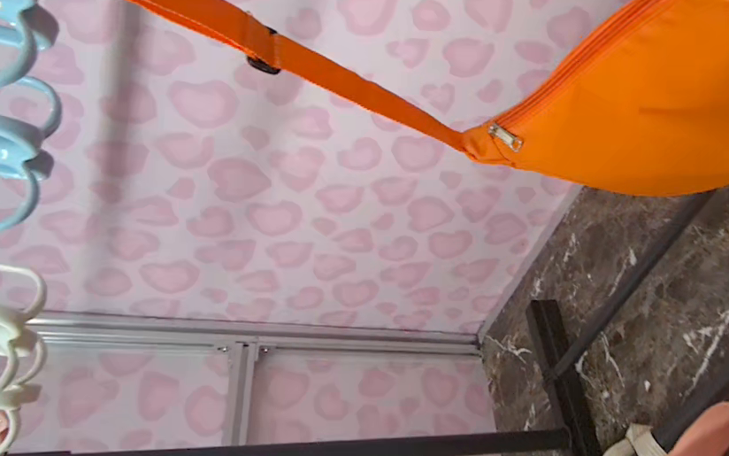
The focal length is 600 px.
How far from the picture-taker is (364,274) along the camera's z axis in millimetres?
920

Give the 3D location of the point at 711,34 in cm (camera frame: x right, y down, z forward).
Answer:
(15.7, -8.2, 23.6)

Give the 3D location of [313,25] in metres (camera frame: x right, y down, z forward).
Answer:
(-0.049, -0.194, 0.637)

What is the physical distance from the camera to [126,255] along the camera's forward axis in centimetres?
90.2

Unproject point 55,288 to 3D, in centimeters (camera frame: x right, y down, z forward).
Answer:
(-36.7, 5.9, 94.7)

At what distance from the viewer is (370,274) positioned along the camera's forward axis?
0.920m

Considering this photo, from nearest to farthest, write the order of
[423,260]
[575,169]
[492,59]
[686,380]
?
1. [575,169]
2. [686,380]
3. [492,59]
4. [423,260]

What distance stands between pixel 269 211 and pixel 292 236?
0.050 metres

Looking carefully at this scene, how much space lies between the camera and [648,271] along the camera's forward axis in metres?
0.579

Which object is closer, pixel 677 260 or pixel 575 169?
pixel 575 169

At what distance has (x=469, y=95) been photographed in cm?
69.3

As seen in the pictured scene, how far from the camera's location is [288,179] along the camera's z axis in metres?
0.803

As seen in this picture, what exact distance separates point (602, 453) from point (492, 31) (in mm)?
436

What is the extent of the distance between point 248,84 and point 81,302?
16.22 inches

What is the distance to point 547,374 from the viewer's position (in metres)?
0.724

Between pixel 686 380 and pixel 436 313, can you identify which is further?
pixel 436 313

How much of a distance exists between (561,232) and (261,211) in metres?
0.390

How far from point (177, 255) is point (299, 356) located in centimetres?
21.2

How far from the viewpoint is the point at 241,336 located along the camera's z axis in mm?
968

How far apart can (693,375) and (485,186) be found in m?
0.379

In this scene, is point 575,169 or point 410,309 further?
point 410,309

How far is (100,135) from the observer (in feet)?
2.504

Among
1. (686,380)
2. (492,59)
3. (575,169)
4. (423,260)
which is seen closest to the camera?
(575,169)
